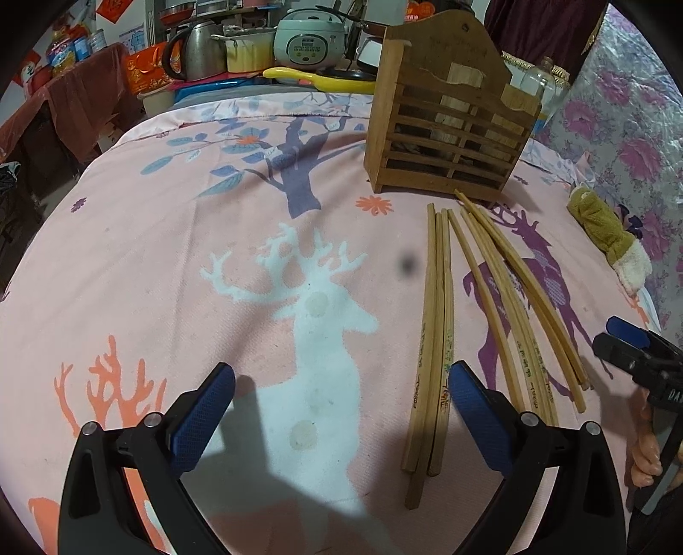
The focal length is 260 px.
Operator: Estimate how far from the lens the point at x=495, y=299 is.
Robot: 6.6in
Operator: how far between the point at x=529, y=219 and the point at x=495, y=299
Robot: 5.8in
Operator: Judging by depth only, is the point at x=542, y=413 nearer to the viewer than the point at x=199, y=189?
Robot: Yes
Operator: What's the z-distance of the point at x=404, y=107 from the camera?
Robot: 6.4in
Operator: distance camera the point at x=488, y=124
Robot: 6.5in
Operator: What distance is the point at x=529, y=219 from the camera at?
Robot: 9.2in
